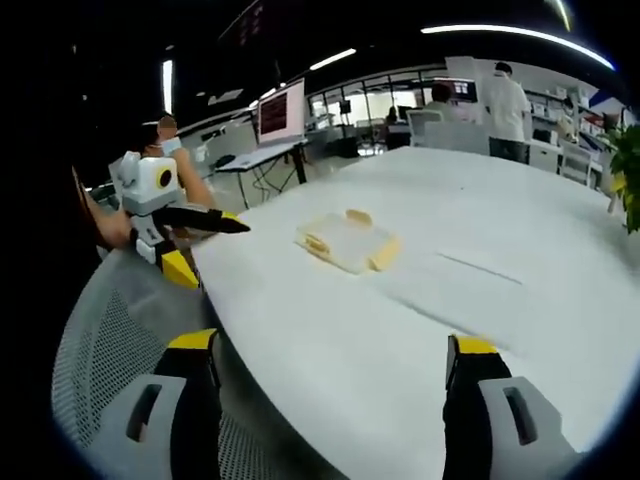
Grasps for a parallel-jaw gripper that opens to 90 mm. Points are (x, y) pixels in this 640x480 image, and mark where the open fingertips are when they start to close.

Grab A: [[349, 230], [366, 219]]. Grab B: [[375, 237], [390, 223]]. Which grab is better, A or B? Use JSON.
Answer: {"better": "A", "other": "misses"}

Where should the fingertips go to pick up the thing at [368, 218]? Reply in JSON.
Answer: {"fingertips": [[353, 228], [374, 223]]}

